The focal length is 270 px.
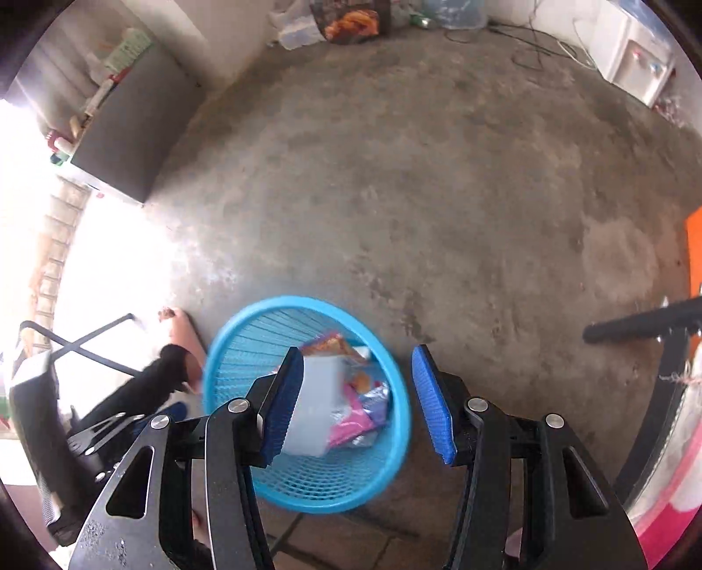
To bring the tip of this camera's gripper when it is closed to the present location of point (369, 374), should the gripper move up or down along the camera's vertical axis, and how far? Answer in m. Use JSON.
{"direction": "down", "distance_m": 0.090}

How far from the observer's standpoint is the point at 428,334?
1.492 feet

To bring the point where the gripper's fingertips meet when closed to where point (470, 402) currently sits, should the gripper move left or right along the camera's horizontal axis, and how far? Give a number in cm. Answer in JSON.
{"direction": "right", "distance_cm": 3.8}

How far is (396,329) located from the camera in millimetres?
469

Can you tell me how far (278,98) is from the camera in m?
0.69

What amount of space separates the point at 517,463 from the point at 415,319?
0.36 metres

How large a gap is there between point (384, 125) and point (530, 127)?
0.37 meters

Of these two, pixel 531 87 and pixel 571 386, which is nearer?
pixel 571 386

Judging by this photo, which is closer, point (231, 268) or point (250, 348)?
point (250, 348)

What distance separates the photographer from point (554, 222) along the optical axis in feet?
1.40

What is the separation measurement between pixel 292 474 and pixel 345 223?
45.9 centimetres

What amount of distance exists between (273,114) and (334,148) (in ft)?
0.99

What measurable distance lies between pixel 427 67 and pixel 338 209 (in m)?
0.55

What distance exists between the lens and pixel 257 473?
276mm

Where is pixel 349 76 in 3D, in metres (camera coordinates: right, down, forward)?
(-0.028, -0.648, 0.637)

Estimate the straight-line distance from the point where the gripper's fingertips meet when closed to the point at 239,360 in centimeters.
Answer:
26.7

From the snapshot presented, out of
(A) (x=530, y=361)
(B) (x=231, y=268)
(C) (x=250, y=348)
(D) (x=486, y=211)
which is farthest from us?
(B) (x=231, y=268)

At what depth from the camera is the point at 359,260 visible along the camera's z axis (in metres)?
0.51

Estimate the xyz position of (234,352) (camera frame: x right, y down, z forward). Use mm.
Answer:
(-161, 84, 318)

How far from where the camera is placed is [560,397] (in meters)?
0.36

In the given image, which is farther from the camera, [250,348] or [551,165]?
[551,165]

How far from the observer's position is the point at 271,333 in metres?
0.35

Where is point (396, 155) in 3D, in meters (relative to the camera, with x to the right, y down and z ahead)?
(0.084, -0.292, 0.539)

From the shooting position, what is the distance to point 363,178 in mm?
546

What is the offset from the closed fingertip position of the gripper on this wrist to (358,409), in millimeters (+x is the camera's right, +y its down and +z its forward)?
(-2, 137, 229)

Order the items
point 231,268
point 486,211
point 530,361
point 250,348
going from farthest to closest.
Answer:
point 231,268 > point 486,211 > point 530,361 > point 250,348

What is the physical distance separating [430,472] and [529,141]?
29.02 inches
